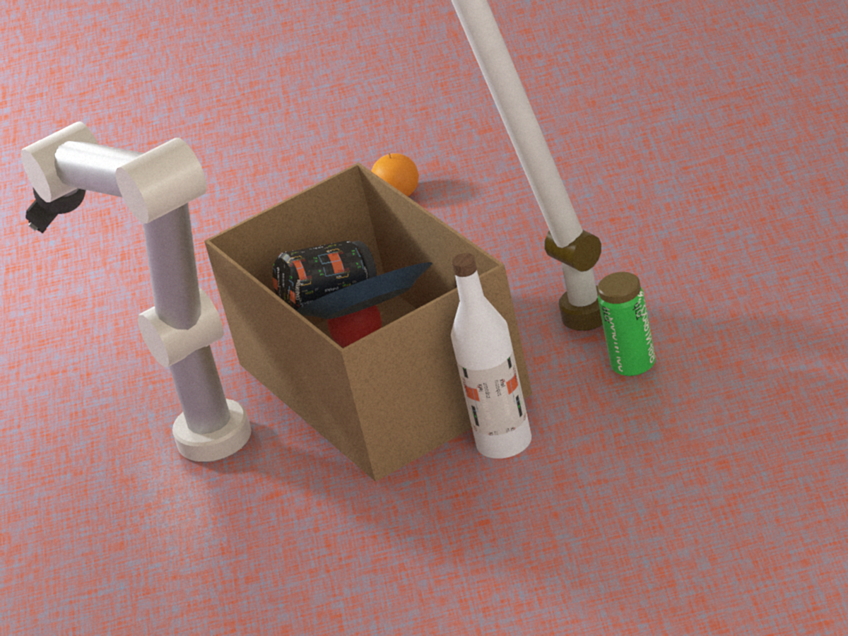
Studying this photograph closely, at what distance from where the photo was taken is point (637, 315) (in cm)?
375.4

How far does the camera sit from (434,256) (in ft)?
12.75

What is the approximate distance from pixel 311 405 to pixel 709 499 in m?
0.59

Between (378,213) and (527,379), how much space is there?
0.36m

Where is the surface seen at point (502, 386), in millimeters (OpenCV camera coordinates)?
(104, 91, 3658)

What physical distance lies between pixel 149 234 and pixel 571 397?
0.63 m

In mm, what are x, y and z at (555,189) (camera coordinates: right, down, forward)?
(179, -175, 3783)

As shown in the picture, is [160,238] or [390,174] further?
[390,174]

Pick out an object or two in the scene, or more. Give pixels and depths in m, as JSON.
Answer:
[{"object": "plate", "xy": [364, 293], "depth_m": 3.757}]

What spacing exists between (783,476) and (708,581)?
21.4 centimetres

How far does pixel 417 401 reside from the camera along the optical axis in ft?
12.19

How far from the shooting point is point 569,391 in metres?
3.81

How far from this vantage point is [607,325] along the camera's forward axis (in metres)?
3.77

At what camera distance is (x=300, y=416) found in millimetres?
3884

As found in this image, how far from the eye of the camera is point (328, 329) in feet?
12.97

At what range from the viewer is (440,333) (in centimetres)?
368.8

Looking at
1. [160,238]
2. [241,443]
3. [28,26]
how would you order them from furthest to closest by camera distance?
[28,26]
[241,443]
[160,238]

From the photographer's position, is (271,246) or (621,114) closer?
(271,246)
